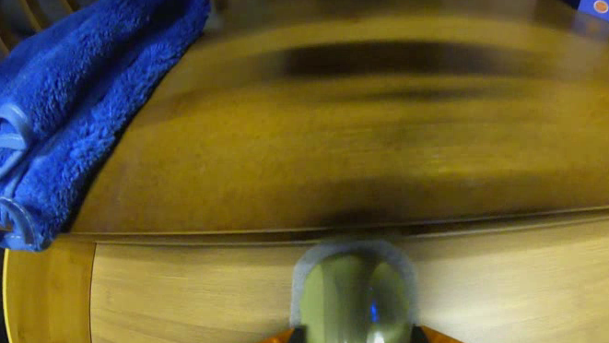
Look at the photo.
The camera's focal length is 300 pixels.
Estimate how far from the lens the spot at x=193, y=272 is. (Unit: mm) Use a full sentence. The spot at x=193, y=272 sits 199 millimeters from the camera.
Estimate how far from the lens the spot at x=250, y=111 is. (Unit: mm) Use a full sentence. The spot at x=250, y=111 sits 102 millimeters from the camera.
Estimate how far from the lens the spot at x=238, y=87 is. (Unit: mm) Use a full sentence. The spot at x=238, y=87 sits 113 millimeters from the camera.
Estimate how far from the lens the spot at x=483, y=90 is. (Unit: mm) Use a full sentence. The spot at x=483, y=90 sits 85 millimeters from the camera.
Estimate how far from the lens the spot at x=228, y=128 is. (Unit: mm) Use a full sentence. The spot at x=228, y=128 sits 100 millimeters from the camera.
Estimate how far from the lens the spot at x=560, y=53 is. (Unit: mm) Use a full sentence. The spot at x=560, y=53 sits 91 millimeters from the camera.
